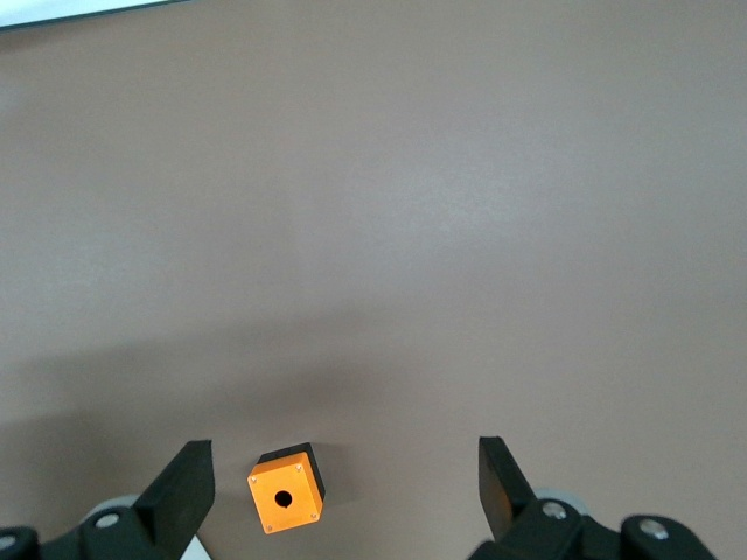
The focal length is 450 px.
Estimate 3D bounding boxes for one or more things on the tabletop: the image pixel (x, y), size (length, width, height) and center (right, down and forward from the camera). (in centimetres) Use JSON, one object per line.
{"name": "orange and black cube", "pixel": [286, 485], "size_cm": [8.4, 8.0, 6.2], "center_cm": [-10.6, 26.3, 58.0]}

